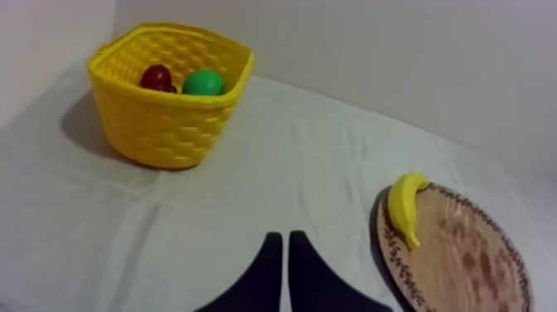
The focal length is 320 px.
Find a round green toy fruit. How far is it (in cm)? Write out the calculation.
Pixel: (204, 82)
Edge pixels: (183, 82), (223, 82)
Span in pixels = 223 - 183 = 40 px
True span ≈ 5.4 cm
Distance from the camera = focal length * true span / span in pixels = 320 * 5.4 / 40 = 43.2 cm
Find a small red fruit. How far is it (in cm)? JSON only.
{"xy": [157, 77], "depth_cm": 40.8}
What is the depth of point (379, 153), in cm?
52.3
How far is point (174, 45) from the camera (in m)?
0.451
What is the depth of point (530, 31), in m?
0.495
